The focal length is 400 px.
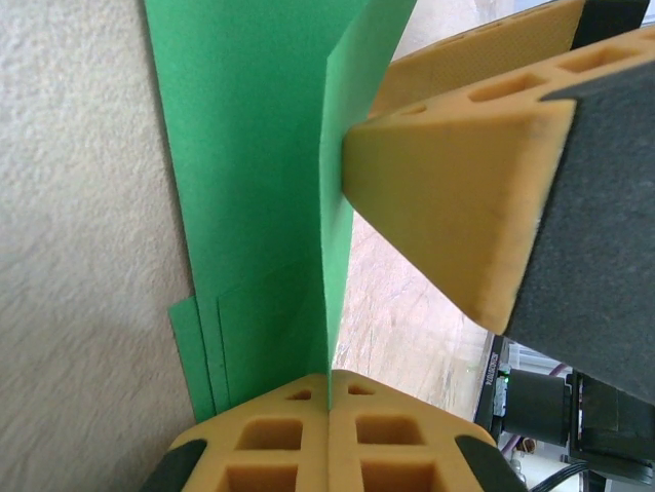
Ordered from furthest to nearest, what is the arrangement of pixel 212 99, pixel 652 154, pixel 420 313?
pixel 420 313
pixel 212 99
pixel 652 154

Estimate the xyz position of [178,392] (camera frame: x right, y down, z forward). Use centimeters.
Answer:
(-2.6, 2.6, 7.0)

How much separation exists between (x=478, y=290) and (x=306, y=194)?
0.041 m

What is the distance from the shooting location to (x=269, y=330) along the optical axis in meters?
0.086

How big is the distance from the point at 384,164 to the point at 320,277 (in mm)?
35

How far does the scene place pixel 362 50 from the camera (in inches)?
3.08

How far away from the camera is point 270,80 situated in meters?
0.075

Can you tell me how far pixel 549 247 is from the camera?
5.3 centimetres

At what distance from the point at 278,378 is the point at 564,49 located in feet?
0.325

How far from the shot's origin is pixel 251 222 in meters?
0.078

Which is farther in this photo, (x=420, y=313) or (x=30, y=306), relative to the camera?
(x=420, y=313)

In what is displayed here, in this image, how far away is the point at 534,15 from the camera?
0.091 meters

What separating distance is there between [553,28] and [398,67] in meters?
0.036

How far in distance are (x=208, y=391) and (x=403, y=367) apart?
0.389 ft

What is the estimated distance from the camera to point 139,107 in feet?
0.197

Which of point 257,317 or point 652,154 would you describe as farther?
point 257,317

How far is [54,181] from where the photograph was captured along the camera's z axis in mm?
50

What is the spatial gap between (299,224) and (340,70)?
32 mm

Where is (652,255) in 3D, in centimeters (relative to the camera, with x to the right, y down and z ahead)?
(4.1, 0.1, 5.1)

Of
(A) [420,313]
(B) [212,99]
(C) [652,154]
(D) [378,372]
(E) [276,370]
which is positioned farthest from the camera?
(A) [420,313]

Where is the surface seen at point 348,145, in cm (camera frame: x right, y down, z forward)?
(0.4, -1.9, 7.6)

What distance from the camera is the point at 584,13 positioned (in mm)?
86

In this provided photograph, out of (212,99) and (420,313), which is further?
(420,313)
